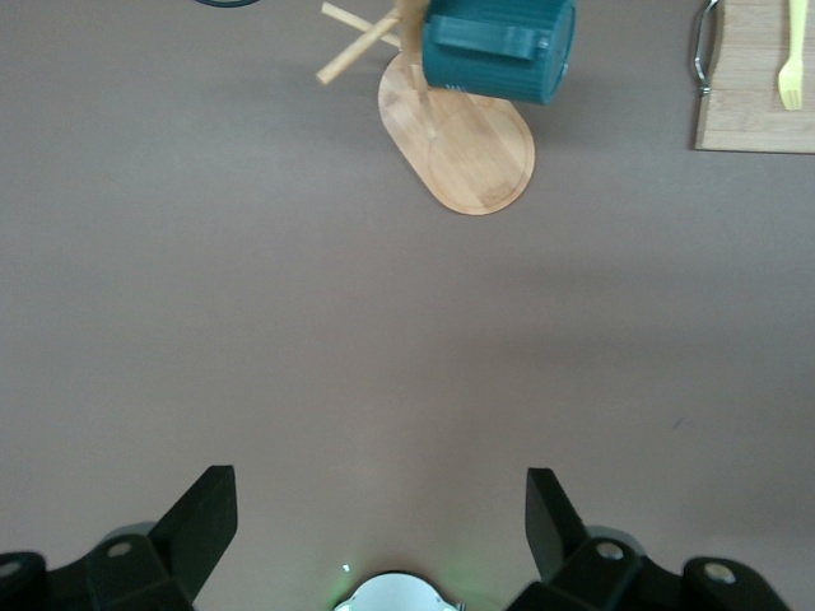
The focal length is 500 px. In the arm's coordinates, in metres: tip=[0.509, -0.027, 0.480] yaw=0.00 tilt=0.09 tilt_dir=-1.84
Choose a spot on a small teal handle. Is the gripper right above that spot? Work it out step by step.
Small teal handle: at (511, 41)
Where the gripper would land: (412, 294)
Gap right in the picture ~ 0.077 m
Gap up in the picture ~ 0.210 m
Picture right, in the arm's axes = (cos(yaw), sin(yaw)) = (cos(0.00), sin(0.00)) = (1.000, 0.000)
Picture up, in the arm's axes = (-sin(yaw), cos(yaw)) = (0.000, 1.000)
Move = gap right * picture right + gap up * picture up = 0.077 * (1.000, 0.000) + 0.210 * (0.000, 1.000) = (0.077, 0.210) m
Target = tip + move = (0.509, -0.027) + (0.077, 0.210) = (0.586, 0.183) m
Distance to move = sqrt(0.077**2 + 0.210**2) = 0.224 m
Lined up (within 0.02 m)? 0.224 >= 0.02, so no
